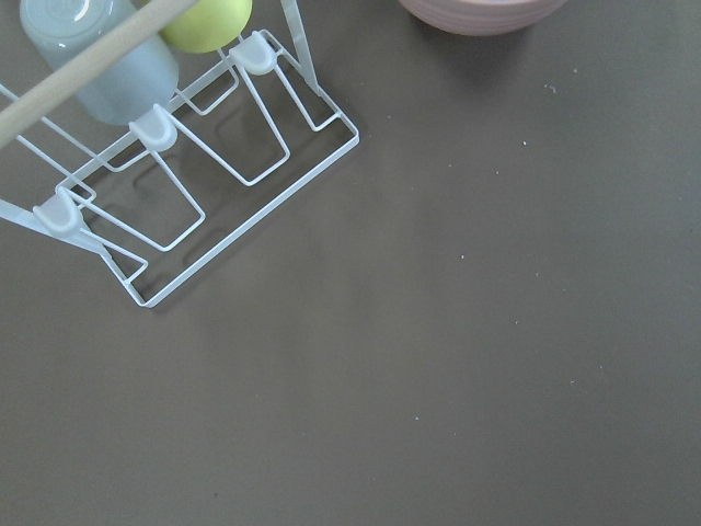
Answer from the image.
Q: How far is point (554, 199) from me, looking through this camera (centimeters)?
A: about 41.5 cm
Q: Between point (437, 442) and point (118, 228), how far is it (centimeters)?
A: about 31.3 cm
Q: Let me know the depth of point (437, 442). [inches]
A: about 15.3 in
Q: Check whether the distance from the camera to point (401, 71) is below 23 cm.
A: no
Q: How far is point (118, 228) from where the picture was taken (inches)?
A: about 16.9 in
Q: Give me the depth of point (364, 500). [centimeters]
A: about 38.5 cm
